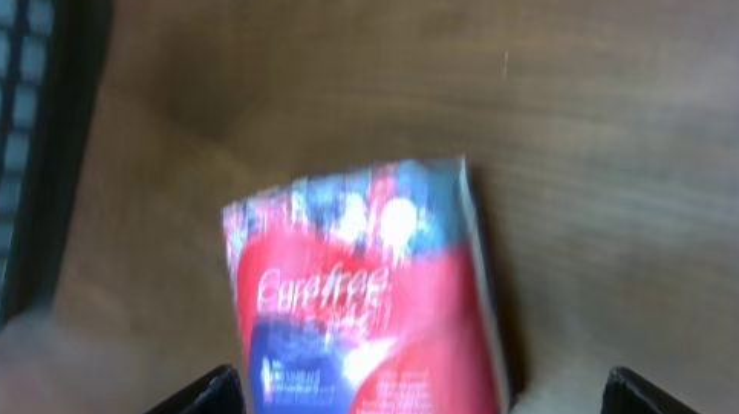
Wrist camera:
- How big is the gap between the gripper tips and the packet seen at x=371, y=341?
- 11.5 centimetres.
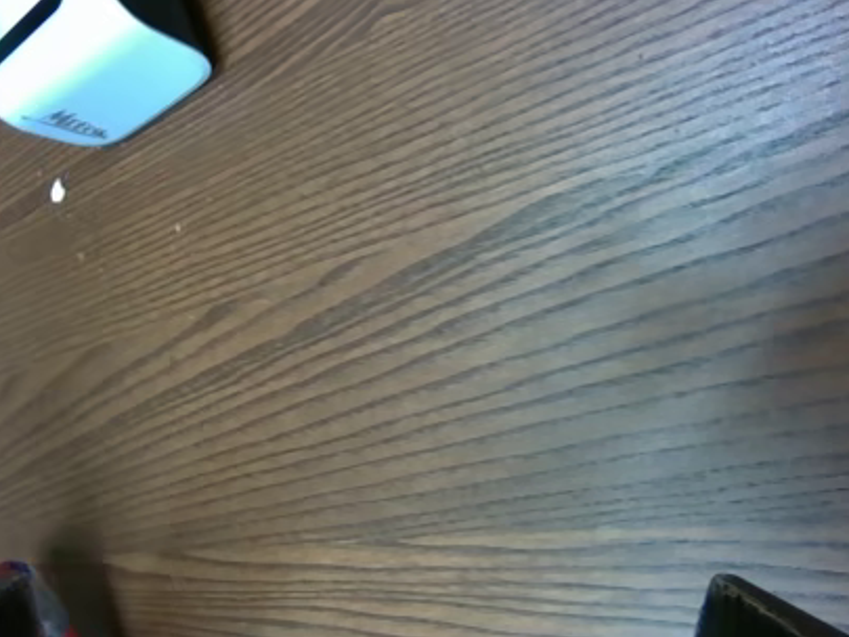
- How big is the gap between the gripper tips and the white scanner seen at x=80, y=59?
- 24.9 centimetres.
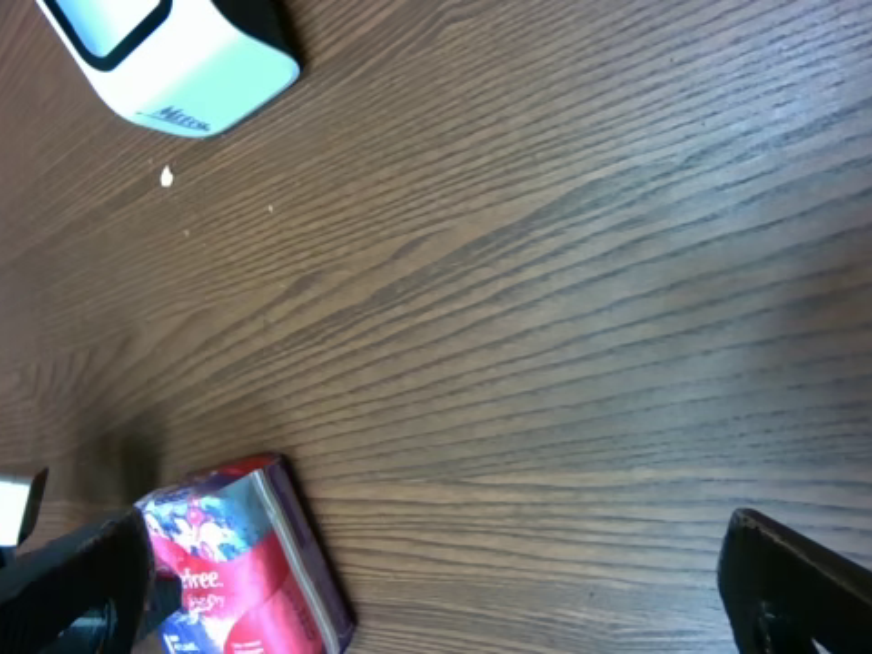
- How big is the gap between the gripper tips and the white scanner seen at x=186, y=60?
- 24.9 centimetres.
